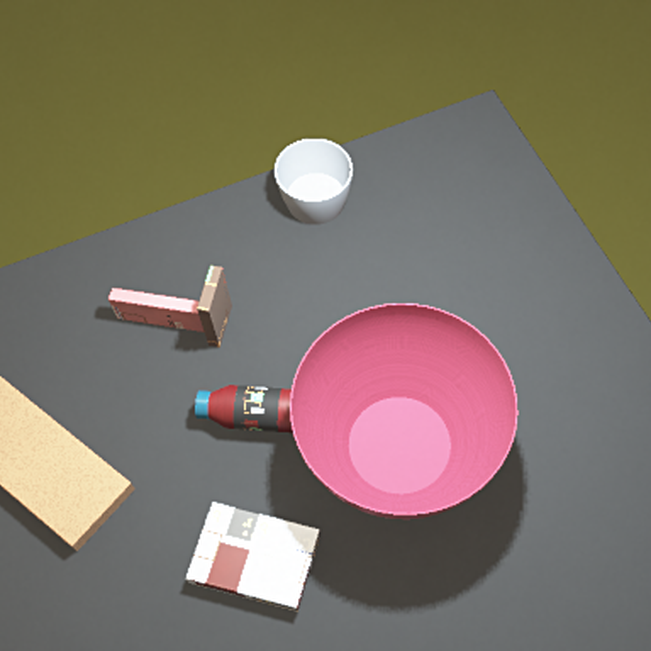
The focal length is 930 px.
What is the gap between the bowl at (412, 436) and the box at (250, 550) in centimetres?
5

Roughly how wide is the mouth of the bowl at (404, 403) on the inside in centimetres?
22

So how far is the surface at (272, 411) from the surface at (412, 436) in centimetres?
16

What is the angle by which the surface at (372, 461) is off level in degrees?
0

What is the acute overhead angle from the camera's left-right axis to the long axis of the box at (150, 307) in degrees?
11

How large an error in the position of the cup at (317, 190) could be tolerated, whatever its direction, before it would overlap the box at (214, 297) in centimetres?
13

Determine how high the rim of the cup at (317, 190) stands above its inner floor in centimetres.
6

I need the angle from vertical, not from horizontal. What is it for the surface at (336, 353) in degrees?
19

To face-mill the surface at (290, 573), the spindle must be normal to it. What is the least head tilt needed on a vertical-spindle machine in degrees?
0

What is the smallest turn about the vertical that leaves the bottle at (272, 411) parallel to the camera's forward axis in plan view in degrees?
81

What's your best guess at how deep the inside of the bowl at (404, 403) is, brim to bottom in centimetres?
12

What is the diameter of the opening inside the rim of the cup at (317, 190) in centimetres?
9

